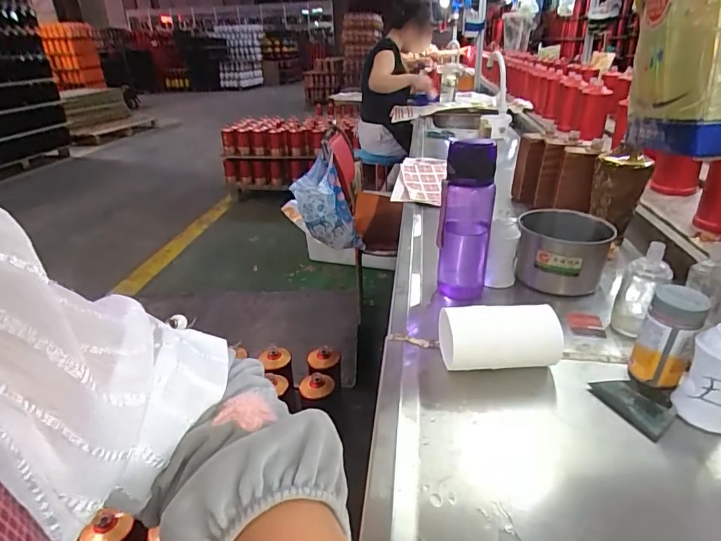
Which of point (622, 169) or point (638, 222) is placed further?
point (638, 222)

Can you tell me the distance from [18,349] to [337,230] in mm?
1293

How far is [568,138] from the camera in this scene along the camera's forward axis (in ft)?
3.411

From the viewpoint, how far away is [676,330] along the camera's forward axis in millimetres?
487

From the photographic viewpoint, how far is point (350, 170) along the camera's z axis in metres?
1.762

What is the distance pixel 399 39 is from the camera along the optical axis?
2589mm

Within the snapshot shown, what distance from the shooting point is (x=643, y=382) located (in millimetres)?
532

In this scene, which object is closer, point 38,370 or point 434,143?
point 38,370

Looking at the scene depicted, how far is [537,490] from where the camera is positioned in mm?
614

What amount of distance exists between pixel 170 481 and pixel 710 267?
644 mm

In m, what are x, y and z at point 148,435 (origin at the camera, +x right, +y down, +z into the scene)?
(-0.114, 0.089, 0.252)

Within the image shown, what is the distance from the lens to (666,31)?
1.342ft

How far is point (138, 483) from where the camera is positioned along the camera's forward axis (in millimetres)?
258

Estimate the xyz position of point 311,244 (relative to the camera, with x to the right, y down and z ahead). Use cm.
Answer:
(-25.9, -13.9, 248.9)

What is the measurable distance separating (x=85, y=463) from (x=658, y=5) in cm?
53.4

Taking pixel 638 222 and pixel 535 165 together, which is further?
pixel 535 165

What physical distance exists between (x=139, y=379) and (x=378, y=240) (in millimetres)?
1251

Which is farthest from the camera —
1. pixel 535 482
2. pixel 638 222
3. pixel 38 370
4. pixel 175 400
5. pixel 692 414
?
pixel 638 222

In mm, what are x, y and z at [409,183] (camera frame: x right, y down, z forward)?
(122, -216, 1173)

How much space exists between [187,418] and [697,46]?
0.477 m

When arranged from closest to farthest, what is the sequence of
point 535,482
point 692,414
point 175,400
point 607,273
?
point 175,400 → point 692,414 → point 535,482 → point 607,273

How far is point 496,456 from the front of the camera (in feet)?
2.040

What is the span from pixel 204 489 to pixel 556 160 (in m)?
0.966
